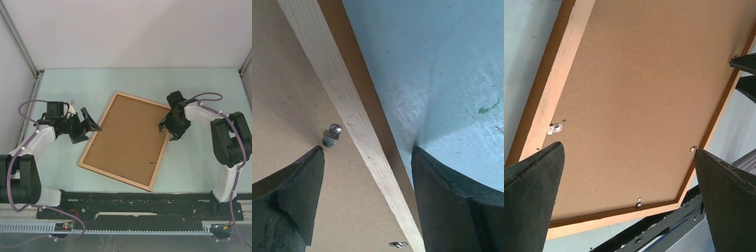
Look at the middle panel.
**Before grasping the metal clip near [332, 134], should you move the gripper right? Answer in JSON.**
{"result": false}

